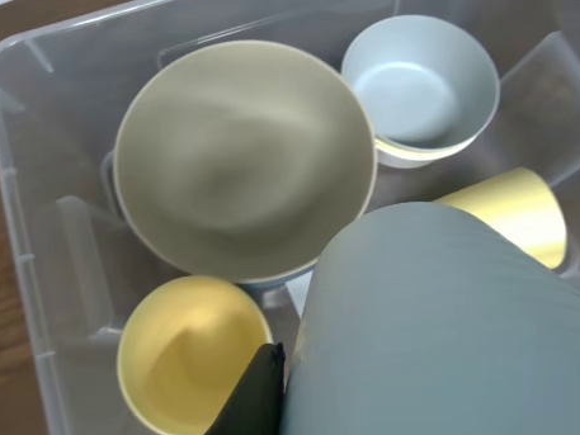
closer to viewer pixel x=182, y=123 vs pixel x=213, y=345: pixel x=213, y=345
